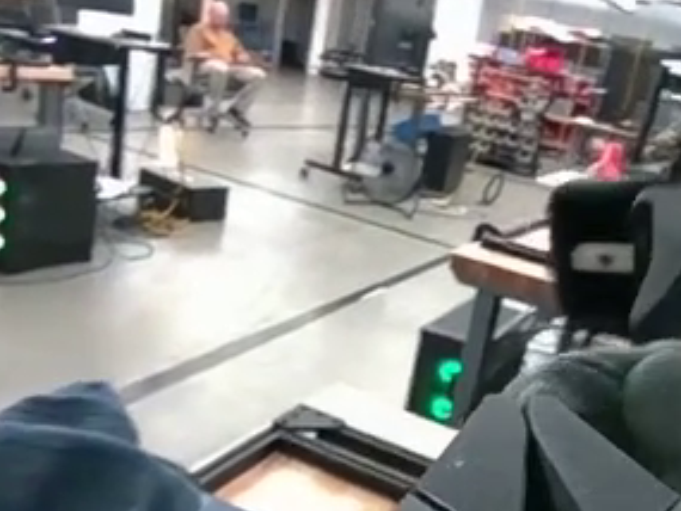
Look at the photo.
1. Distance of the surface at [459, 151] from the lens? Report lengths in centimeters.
575.8 centimeters, roughly.
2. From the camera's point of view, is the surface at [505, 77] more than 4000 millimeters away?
yes
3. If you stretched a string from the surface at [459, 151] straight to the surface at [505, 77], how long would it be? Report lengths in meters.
approx 0.624 meters
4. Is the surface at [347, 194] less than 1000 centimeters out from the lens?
yes
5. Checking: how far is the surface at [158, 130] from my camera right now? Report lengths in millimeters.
Estimated at 5404 millimeters.
